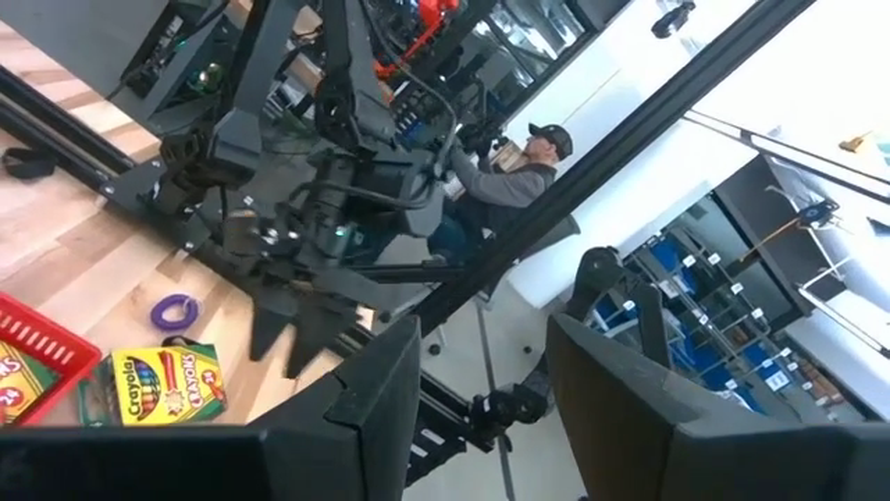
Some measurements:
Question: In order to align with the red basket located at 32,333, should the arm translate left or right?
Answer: left

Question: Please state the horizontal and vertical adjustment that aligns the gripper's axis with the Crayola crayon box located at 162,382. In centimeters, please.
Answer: 28.2 cm to the left, then 20.2 cm down

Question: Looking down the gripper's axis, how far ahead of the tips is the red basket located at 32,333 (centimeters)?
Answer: 21.1 cm

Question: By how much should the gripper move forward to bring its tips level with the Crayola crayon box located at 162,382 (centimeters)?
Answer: 25.9 cm

